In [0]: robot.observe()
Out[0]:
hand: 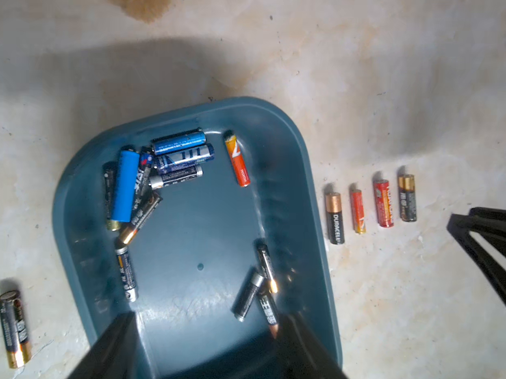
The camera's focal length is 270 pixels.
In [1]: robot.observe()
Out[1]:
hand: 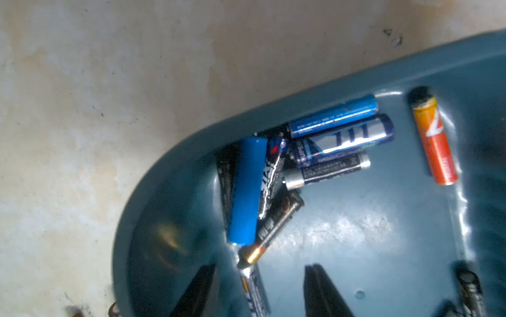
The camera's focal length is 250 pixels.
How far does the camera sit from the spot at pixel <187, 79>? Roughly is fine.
~128 millimetres
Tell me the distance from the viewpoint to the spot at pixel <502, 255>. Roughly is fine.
~119 millimetres
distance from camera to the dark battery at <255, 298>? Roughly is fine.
~152 millimetres
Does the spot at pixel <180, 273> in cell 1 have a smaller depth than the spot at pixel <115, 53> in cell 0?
yes
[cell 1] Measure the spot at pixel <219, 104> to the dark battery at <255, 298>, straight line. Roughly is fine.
~105 millimetres
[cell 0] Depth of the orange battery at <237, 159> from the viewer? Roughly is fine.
~232 millimetres
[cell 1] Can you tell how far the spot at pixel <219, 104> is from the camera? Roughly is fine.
~130 millimetres
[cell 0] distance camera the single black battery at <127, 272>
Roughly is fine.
~205 millimetres
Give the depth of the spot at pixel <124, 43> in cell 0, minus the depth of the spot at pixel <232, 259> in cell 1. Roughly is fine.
39 millimetres
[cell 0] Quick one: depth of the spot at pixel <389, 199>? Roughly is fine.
~322 millimetres
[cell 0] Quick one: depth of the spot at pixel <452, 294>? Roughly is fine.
~407 millimetres
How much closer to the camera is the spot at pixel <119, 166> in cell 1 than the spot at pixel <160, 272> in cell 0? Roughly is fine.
80 millimetres
